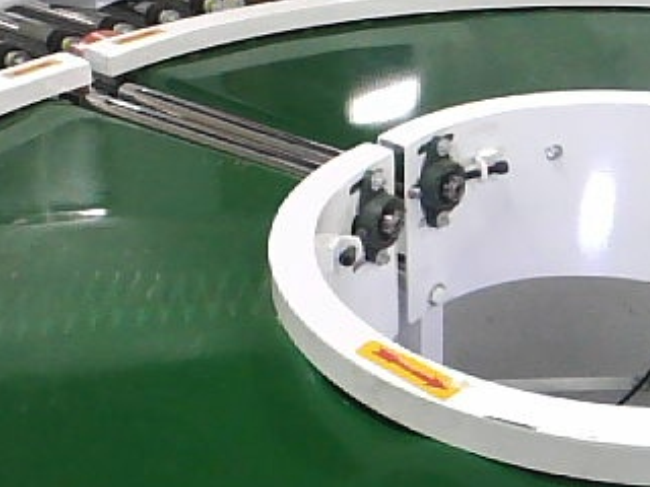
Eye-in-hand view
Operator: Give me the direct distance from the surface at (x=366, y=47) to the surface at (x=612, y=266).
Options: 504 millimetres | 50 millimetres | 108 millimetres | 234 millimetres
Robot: 504 millimetres
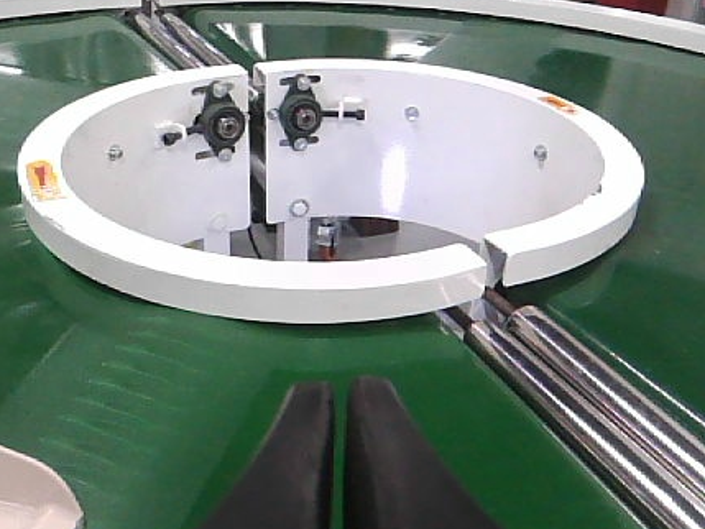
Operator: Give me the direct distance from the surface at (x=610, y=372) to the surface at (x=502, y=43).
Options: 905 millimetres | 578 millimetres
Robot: 905 millimetres
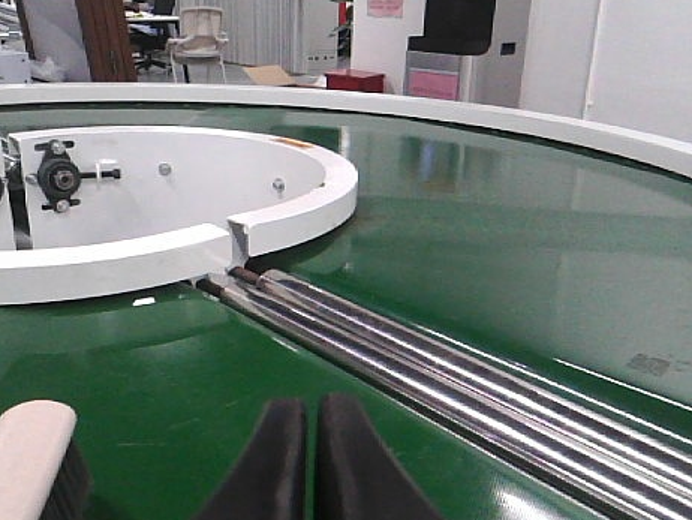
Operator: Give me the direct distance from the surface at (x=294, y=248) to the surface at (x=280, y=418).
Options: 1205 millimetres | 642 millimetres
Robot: 642 millimetres
